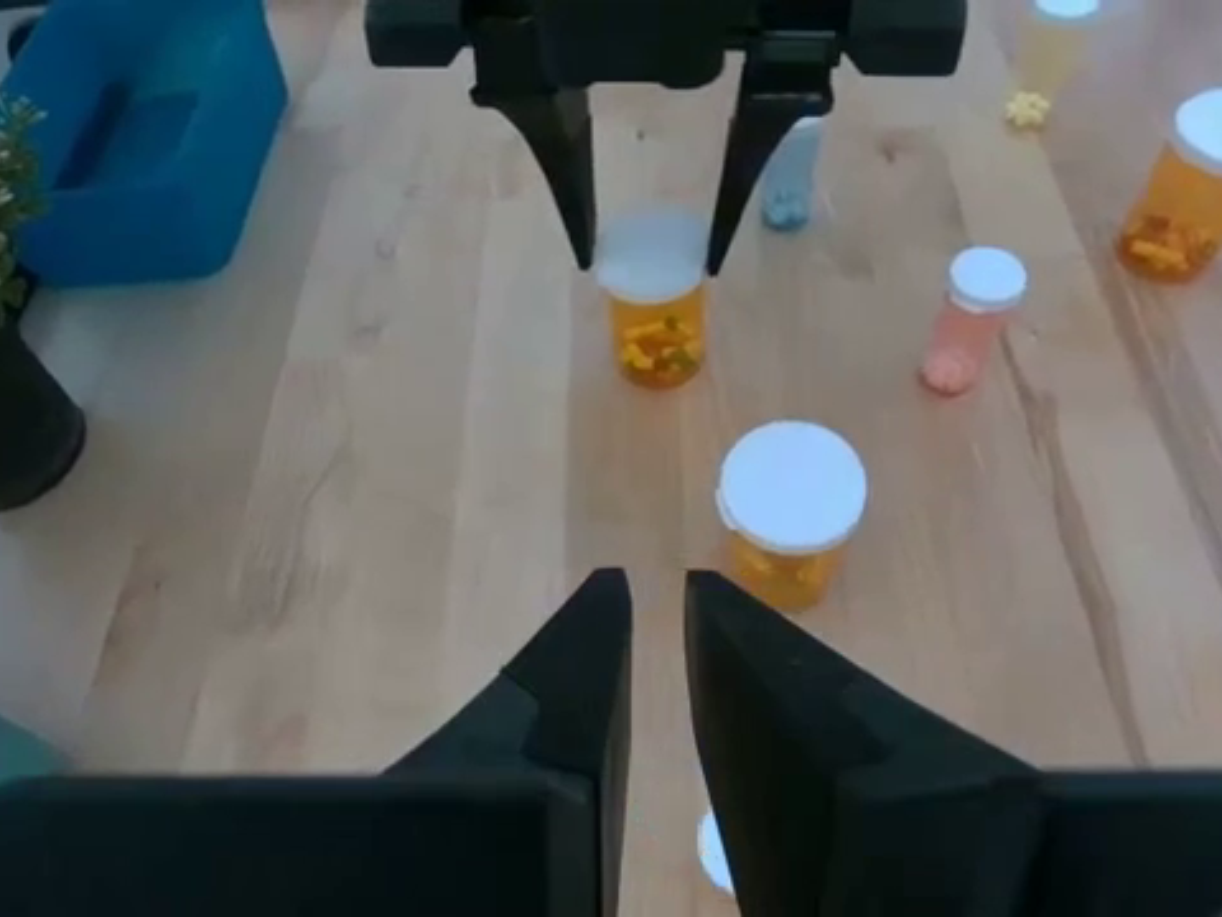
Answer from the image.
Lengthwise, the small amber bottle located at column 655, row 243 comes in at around 7.2 centimeters.
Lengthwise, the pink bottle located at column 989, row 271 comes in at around 6.2 centimeters.
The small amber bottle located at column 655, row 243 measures 3.7 centimeters across.
